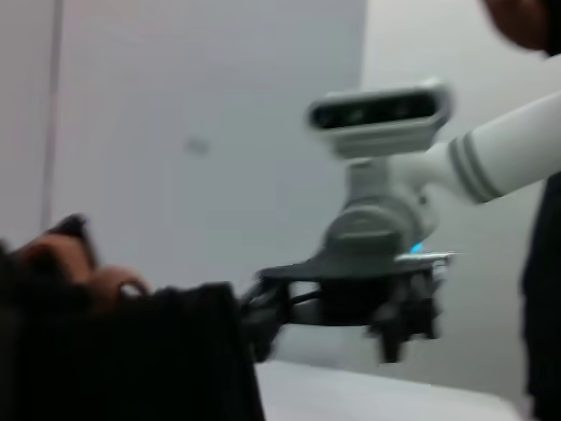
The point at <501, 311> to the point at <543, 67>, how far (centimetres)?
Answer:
63.3 cm
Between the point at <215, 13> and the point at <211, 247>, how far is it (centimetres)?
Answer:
32.5 cm
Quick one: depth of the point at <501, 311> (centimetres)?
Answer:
174.9 cm
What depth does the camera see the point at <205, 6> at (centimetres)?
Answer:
91.2 cm
